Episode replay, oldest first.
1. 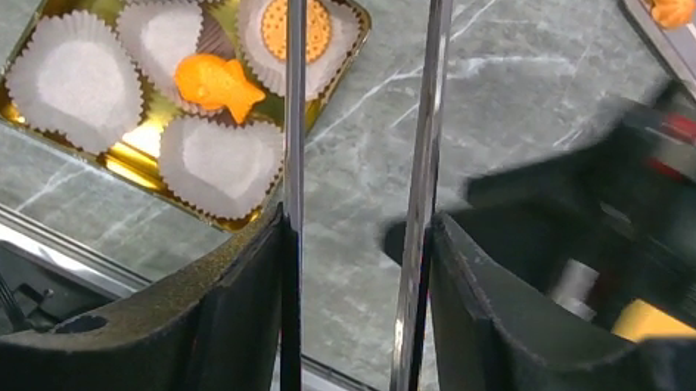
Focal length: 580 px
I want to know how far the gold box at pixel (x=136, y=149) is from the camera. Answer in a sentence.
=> I'd say 15.1in.
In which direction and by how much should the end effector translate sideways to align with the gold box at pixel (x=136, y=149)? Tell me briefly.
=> Roughly 6.3in left for the gold box at pixel (x=136, y=149).
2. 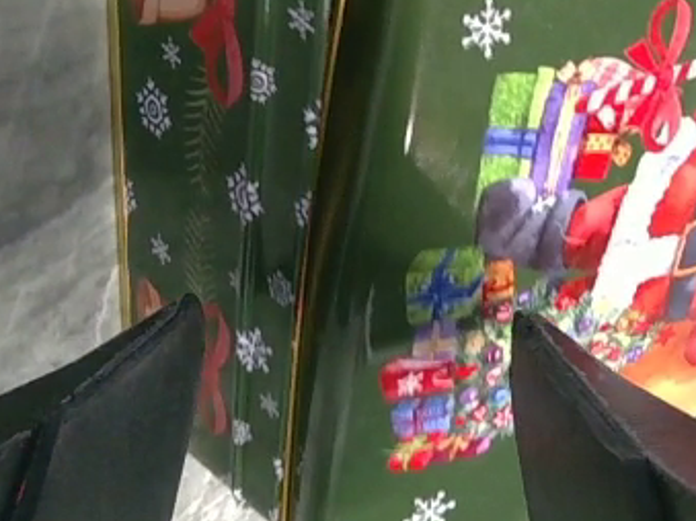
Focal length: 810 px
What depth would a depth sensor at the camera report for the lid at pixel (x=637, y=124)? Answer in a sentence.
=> I'd estimate 5.7in.
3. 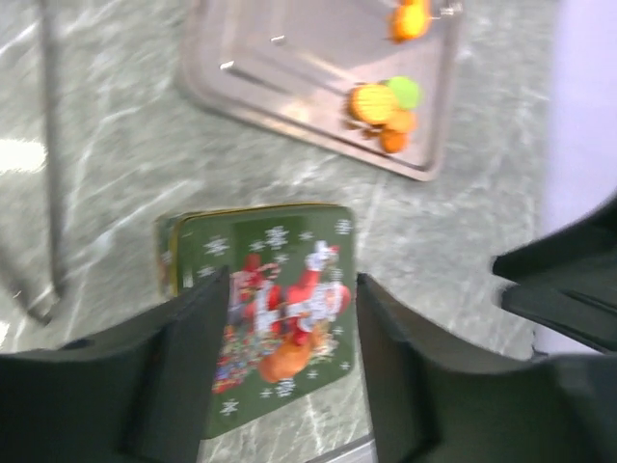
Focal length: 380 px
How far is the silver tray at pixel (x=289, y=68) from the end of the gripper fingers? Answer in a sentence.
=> Distance is 11.4in.
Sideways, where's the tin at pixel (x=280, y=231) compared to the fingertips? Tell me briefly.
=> Approximately 0.7in left.
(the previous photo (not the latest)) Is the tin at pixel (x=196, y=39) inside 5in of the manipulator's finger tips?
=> Yes.
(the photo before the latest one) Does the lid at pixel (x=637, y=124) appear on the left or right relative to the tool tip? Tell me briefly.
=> Right.
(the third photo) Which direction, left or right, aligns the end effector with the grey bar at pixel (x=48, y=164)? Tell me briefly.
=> The grey bar at pixel (x=48, y=164)? left.
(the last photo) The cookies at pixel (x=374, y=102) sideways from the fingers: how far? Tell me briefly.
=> Approximately 3.0in right.
